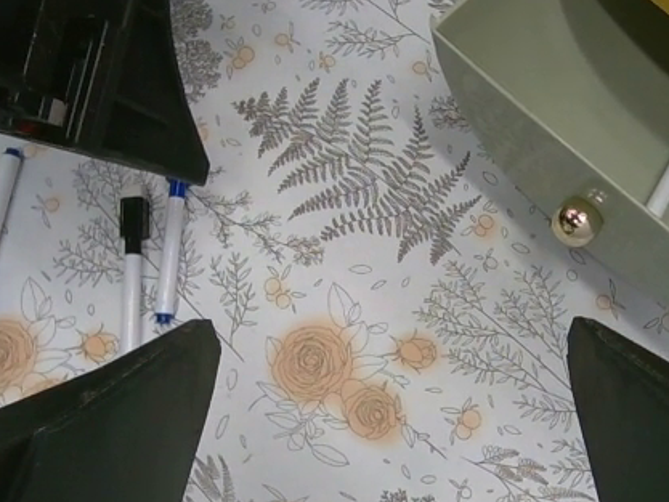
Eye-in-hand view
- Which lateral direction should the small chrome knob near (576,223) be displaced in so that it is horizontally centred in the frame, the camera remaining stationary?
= left
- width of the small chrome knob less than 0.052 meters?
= yep
